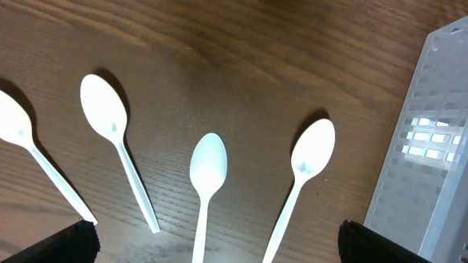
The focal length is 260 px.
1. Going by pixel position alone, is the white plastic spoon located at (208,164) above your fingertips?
Yes.
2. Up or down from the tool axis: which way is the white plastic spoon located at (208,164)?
Go down.
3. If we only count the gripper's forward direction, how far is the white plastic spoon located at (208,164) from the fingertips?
Around 153 mm to go.
